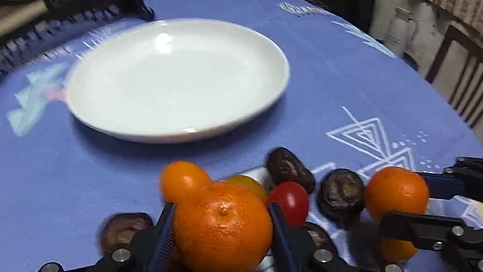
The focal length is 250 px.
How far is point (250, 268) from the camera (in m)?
0.10
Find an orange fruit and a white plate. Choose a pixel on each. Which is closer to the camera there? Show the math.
Orange fruit: pixel (223, 227), depth: about 9.2 cm
White plate: pixel (174, 79), depth: about 27.9 cm
Depths: 9.2 < 27.9
Closer to the camera: orange fruit
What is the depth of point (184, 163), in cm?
17.0
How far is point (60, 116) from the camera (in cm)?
24.5
